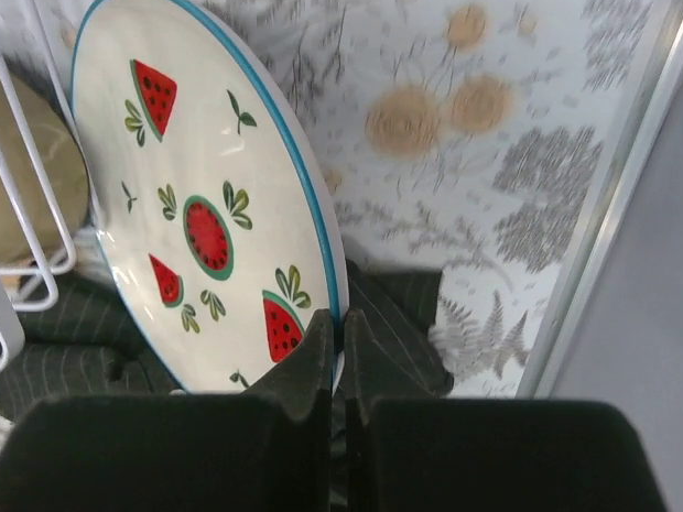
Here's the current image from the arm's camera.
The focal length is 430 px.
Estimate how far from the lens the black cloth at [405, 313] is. 28.9 centimetres.
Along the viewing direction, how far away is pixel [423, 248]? 27.1 centimetres.
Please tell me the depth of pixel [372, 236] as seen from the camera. 26.9 centimetres.
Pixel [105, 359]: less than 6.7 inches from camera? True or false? False.
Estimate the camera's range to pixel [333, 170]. 24.6 centimetres.
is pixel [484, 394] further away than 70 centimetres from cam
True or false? False.
